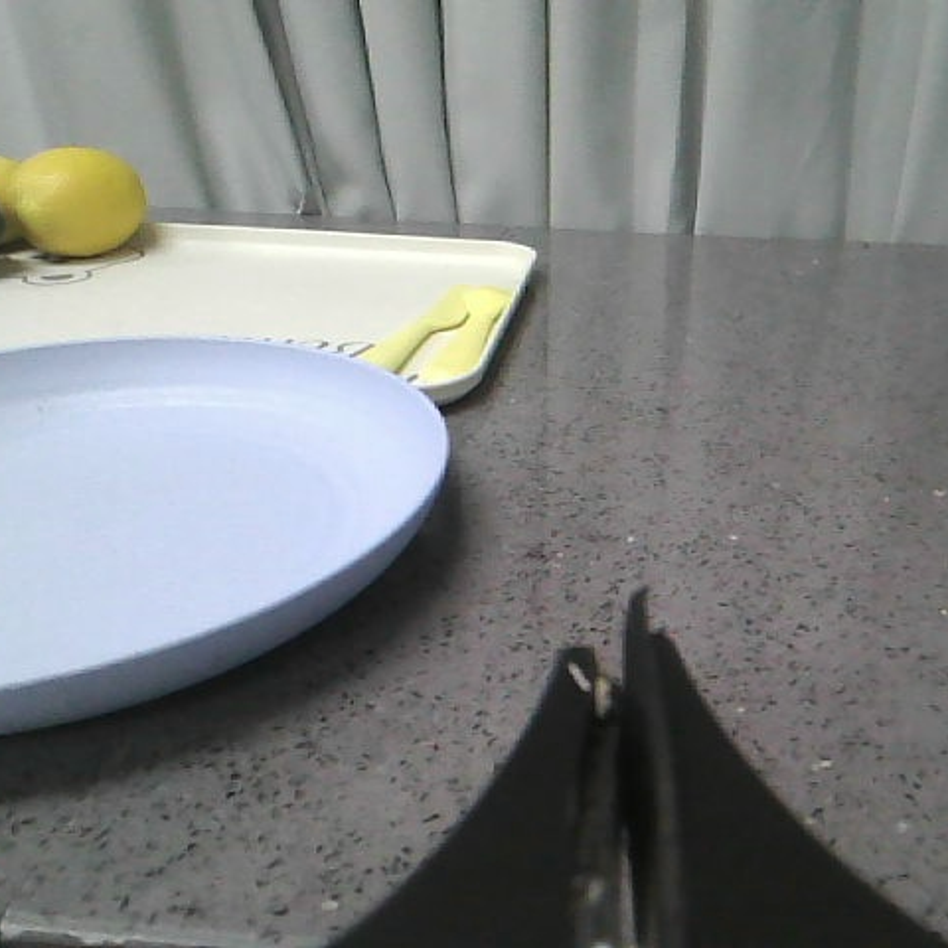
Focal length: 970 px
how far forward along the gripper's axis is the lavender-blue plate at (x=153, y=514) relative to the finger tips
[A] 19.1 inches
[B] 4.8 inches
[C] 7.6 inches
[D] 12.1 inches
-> [C] 7.6 inches
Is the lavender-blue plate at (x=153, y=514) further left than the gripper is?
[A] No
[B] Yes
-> [B] Yes
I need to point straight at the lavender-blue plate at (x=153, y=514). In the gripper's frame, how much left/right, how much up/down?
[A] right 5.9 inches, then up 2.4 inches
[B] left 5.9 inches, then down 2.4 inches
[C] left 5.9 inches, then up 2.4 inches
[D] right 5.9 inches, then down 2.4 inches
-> [B] left 5.9 inches, then down 2.4 inches
